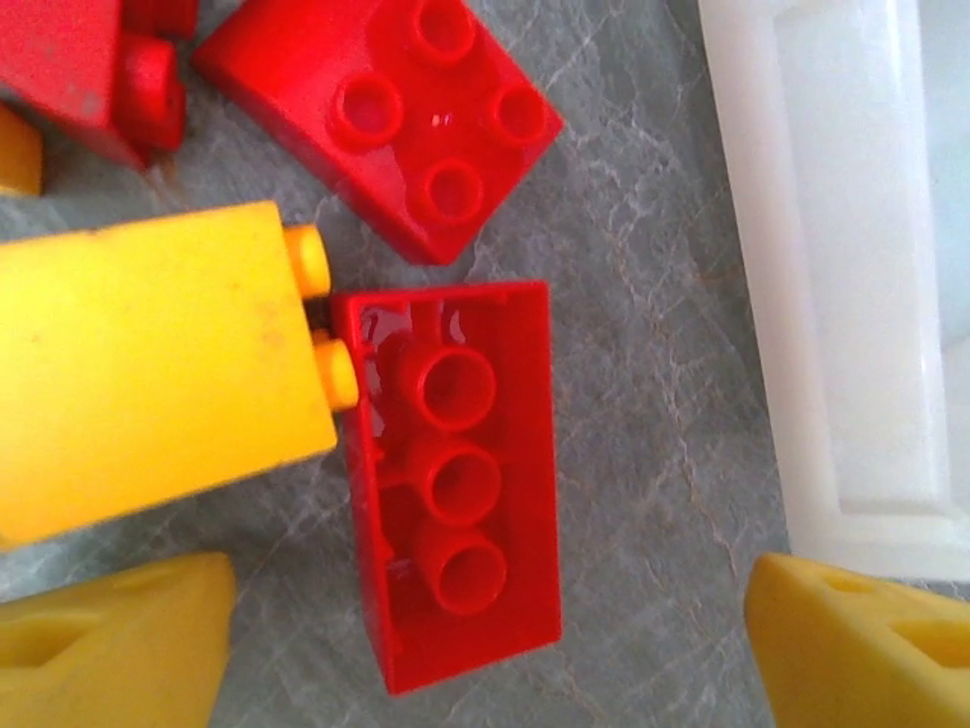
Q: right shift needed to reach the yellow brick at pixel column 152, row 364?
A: no
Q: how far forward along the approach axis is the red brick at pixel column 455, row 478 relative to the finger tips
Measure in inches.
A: Ignoring sideways offset, the red brick at pixel column 455, row 478 is ahead of the fingertips along the gripper's axis by 0.4 inches.
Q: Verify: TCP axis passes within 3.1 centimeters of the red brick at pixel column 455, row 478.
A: yes
